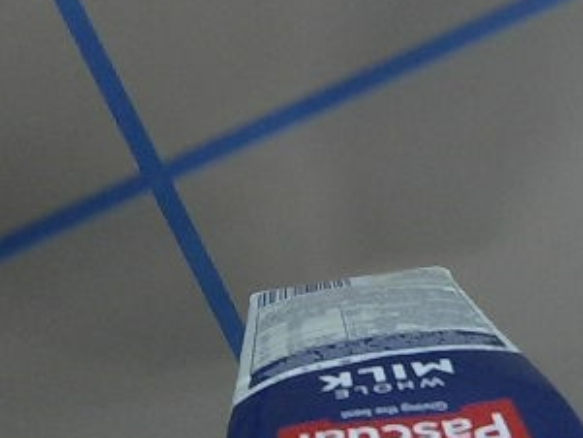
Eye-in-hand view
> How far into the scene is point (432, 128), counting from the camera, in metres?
0.408 m
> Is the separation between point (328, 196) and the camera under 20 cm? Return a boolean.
false
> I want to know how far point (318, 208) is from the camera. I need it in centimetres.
41.2 cm
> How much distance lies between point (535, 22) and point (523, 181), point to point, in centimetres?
7.4 cm
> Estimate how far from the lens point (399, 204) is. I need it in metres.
0.411 m
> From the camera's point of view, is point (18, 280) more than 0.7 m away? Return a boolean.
false
